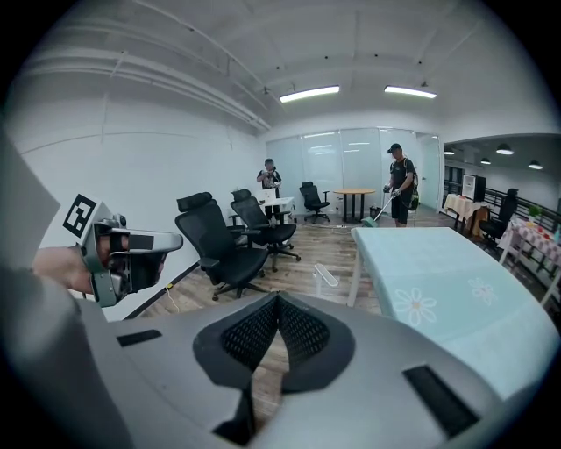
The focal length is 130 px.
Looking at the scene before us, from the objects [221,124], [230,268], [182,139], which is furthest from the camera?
[221,124]

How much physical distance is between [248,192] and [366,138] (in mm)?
3340

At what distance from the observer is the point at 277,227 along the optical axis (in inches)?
72.78

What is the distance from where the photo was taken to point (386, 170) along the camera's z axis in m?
2.773

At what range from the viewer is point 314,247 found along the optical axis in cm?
208.1

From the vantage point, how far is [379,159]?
275.5cm

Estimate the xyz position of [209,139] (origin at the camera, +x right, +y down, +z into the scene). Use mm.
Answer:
(-1319, -1635, 2039)

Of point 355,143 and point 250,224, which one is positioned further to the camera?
point 355,143

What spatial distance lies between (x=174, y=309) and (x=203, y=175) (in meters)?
2.025

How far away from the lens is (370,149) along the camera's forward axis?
276.1 centimetres

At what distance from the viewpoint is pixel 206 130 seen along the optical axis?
196.1 cm

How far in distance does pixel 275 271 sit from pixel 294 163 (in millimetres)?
3096

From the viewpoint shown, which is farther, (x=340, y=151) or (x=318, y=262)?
(x=340, y=151)

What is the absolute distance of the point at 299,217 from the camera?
3.689 metres

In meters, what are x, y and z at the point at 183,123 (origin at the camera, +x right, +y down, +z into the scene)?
(-1.542, -1.674, 1.517)

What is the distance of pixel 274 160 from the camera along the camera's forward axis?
3720 mm

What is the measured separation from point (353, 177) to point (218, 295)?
3856mm
